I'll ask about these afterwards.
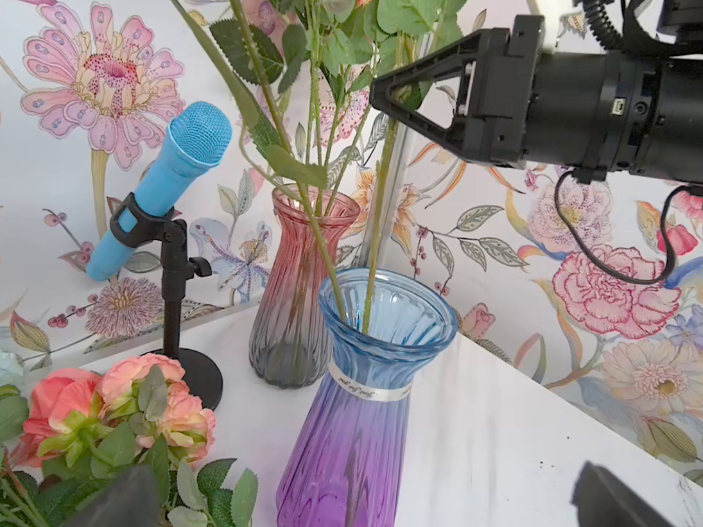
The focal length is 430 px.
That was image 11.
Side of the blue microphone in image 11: left.
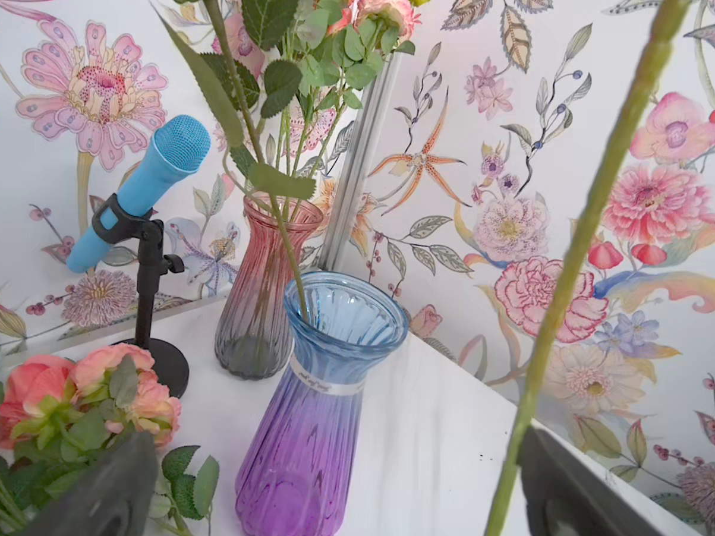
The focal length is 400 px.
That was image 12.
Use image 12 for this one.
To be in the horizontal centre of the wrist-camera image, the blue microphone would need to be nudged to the right.
